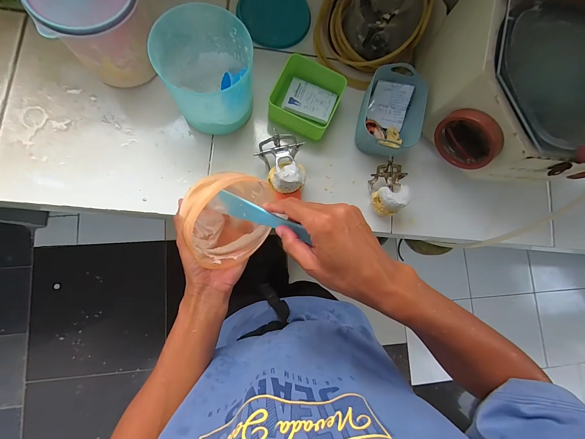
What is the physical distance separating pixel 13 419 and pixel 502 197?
201.2 cm

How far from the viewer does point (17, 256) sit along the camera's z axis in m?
1.25

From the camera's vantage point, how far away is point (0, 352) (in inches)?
47.18

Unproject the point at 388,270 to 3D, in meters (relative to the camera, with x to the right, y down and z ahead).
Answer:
(0.092, 0.048, 0.251)

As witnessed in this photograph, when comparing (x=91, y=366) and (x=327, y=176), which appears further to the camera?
(x=91, y=366)

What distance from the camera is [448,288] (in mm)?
1518

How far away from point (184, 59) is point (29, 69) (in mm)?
327

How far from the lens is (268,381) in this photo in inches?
10.59

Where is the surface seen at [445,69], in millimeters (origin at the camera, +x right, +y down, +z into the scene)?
(298, -292, 515)

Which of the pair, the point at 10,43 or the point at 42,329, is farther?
the point at 42,329

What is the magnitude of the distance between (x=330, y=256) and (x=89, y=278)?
1.49 meters

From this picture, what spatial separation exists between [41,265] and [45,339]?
13.24 inches

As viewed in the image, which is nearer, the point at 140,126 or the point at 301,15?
the point at 140,126

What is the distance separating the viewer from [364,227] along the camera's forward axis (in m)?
0.26

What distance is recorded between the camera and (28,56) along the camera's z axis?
539 mm

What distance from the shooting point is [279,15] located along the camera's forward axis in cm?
61.6

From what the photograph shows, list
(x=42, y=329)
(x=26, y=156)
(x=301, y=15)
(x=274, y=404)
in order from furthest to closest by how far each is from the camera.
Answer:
(x=42, y=329), (x=301, y=15), (x=26, y=156), (x=274, y=404)

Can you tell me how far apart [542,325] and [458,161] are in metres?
1.58

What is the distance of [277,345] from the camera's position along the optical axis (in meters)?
0.33

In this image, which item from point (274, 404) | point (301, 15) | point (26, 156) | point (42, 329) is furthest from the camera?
point (42, 329)

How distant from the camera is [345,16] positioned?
58.5 centimetres

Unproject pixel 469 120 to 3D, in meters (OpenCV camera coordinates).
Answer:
(0.319, -0.178, 0.475)

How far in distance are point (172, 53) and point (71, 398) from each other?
59.78 inches
